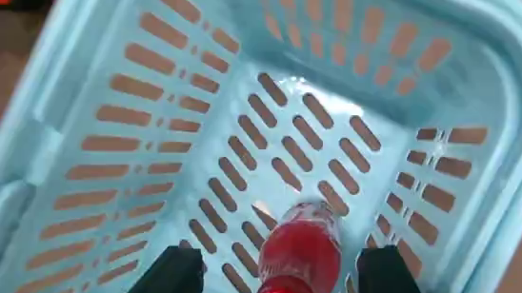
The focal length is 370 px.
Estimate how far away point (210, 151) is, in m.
0.346
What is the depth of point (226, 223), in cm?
34.4
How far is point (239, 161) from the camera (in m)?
0.344
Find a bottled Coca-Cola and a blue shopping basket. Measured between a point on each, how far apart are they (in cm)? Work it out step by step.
Bottled Coca-Cola: pixel (297, 260), depth ≈ 19.3 cm
Blue shopping basket: pixel (475, 68), depth ≈ 18.2 cm
Gap across the image ≈ 13.3 cm
Depth gap = 19.3 − 18.2 = 1.1 cm
Total distance = √(gap across the image² + depth gap²) = √(13.3² + 1.1²) = 13.3 cm
